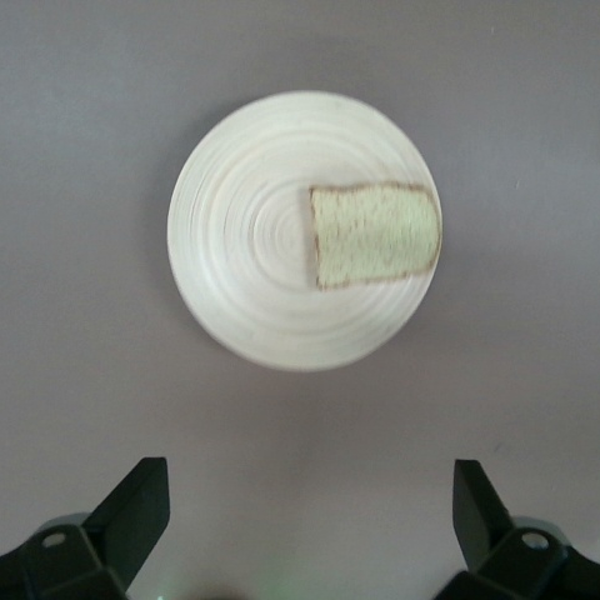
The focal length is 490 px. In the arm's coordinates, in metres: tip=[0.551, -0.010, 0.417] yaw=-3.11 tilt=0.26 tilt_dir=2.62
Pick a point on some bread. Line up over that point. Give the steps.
Bread: pixel (378, 230)
Going straight down, the gripper lands at: (251, 282)
Error right in the image ≈ 0.142 m
Error up in the image ≈ 0.057 m
Image right, in the arm's axes = (cos(yaw), sin(yaw)) = (cos(-3.11), sin(-3.11)) = (-1.000, -0.032)
Image up, in the arm's axes = (-sin(yaw), cos(yaw)) = (0.032, -1.000)
Move = error right × image right + error up × image up = 0.142 × (-1.000, -0.032) + 0.057 × (0.032, -1.000) = (-0.140, -0.062) m
Target = tip + move = (0.551, -0.010) + (-0.140, -0.062) = (0.411, -0.072) m
Length of the move = √((-0.140)² + (-0.062)²) = 0.153 m
Lined up before moving (within 0.02 m)? 0.153 ≥ 0.02, so no
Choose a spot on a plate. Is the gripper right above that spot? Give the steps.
Plate: pixel (241, 246)
Going straight down, the gripper lands at: (251, 282)
Error right in the image ≈ -0.008 m
Error up in the image ≈ 0.041 m
Image right, in the arm's axes = (cos(yaw), sin(yaw)) = (cos(-3.11), sin(-3.11)) = (-1.000, -0.032)
Image up, in the arm's axes = (-sin(yaw), cos(yaw)) = (0.032, -1.000)
Move = error right × image right + error up × image up = -0.008 × (-1.000, -0.032) + 0.041 × (0.032, -1.000) = (0.009, -0.041) m
Target = tip + move = (0.551, -0.010) + (0.009, -0.041) = (0.560, -0.051) m
Length of the move = √(0.009² + (-0.041)²) = 0.042 m
Lined up (within 0.02 m)? 0.042 ≥ 0.02, so no
